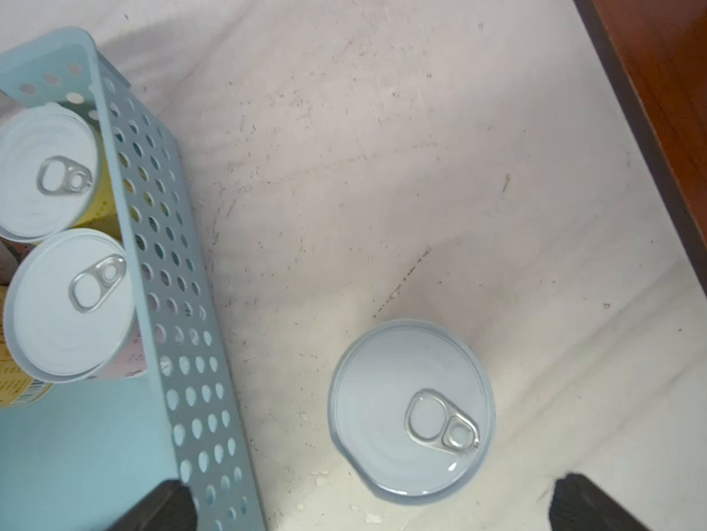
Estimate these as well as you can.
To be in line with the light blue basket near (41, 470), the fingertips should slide 21.7 centimetres to the left.
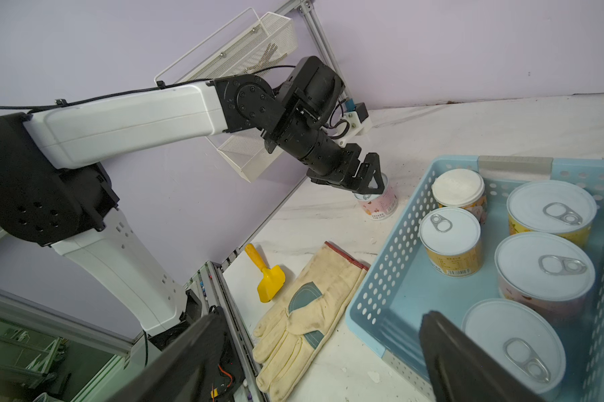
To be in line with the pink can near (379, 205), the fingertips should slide 11.7 centimetres to the right.
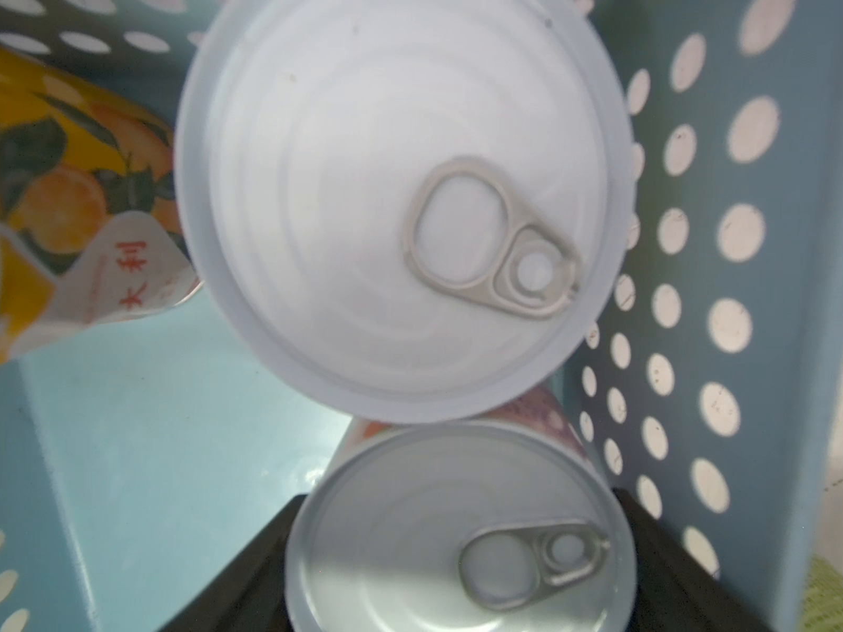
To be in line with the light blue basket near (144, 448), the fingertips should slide 11.6 centimetres to the left.
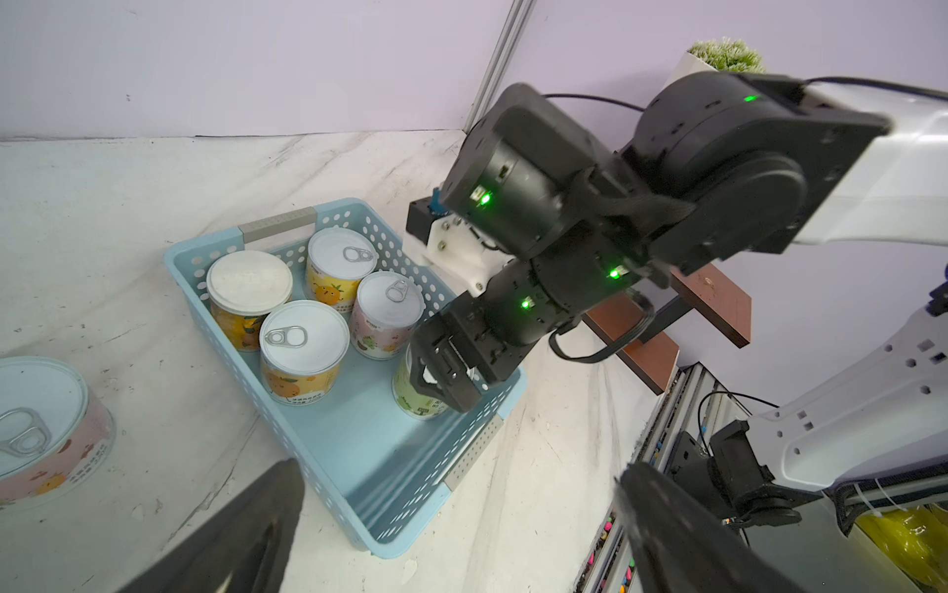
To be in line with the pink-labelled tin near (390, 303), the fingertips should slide 8.4 centimetres to the left.
